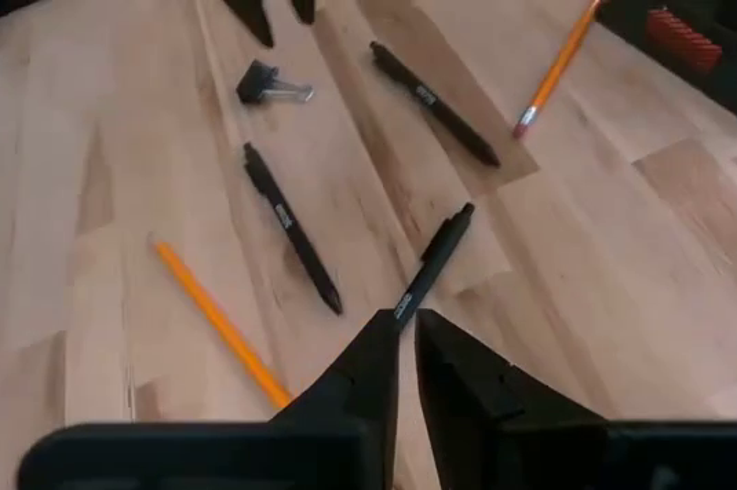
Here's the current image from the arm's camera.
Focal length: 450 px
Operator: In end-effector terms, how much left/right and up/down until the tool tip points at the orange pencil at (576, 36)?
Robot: Go 0.124 m right and 0.084 m up.
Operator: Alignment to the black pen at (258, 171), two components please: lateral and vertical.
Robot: The move is 0.084 m left and 0.000 m up.
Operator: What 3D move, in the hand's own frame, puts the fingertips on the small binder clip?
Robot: Looks like 0.092 m left, 0.051 m up and 0.248 m forward.
